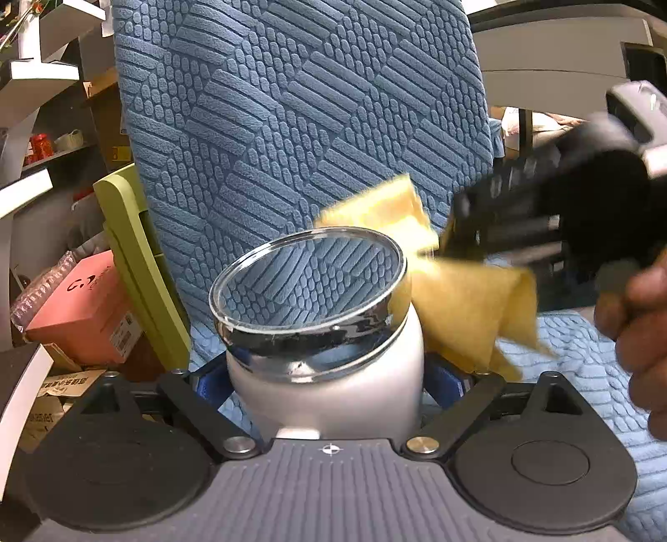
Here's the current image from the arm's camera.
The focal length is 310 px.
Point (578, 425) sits 0.054 m from the camera.
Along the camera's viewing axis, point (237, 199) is 0.233 m out.
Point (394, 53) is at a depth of 0.218 m.
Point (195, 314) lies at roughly 0.267 m from the camera.
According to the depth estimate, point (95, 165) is 1.389 m from the camera.
